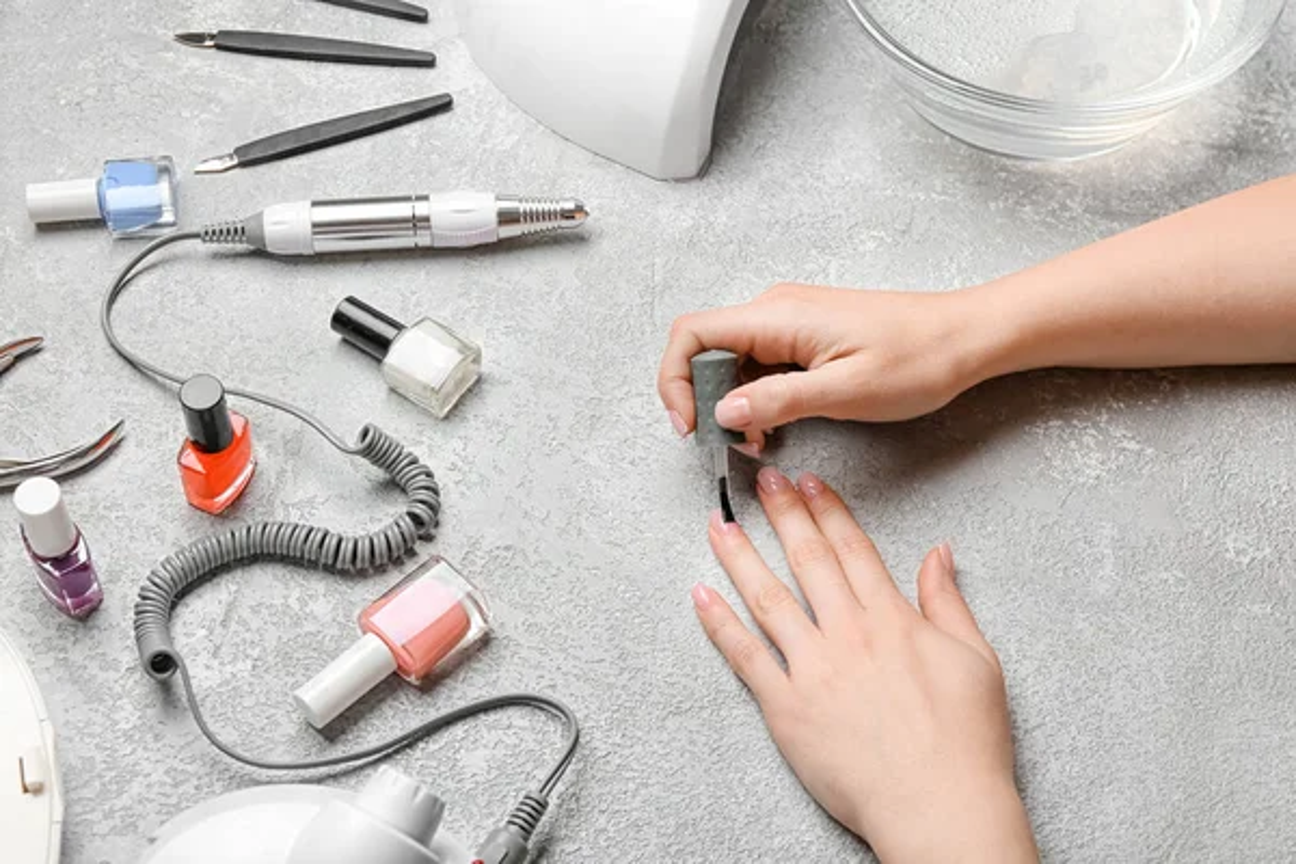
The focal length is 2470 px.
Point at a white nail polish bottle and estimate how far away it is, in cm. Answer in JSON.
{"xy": [413, 355], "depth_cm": 114.0}
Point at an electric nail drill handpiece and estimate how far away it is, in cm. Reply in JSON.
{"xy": [398, 223], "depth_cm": 117.6}
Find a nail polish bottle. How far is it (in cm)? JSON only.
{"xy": [400, 640], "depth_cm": 107.2}
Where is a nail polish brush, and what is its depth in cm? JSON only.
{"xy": [709, 428], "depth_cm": 112.1}
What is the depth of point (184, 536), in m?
1.11
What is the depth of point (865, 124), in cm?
124.7
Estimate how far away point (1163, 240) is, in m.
1.16
